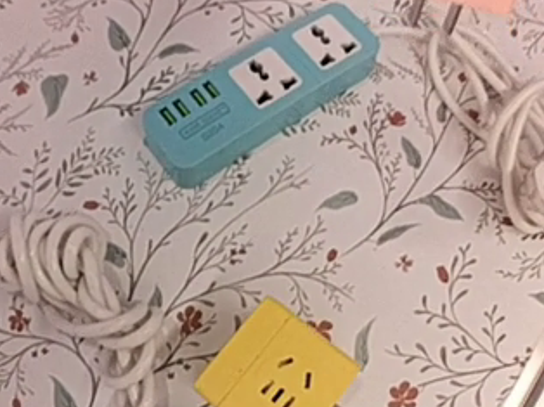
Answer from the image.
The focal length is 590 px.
Does the pale blue plastic charger block at 210,120 span more than 10 centimetres in width?
A: No
B: Yes
A
Hey, the place where the yellow cube adapter at 279,376 is: how would the pale blue plastic charger block at 210,120 have to move to get there, in the camera's left/right, up/down and forward/back?
A: 3.9 centimetres right / 13.6 centimetres down / 6.5 centimetres back
B: 3.9 centimetres left / 13.6 centimetres down / 6.5 centimetres back
C: 3.9 centimetres right / 13.6 centimetres up / 6.5 centimetres back
D: 3.9 centimetres left / 13.6 centimetres up / 6.5 centimetres back
A
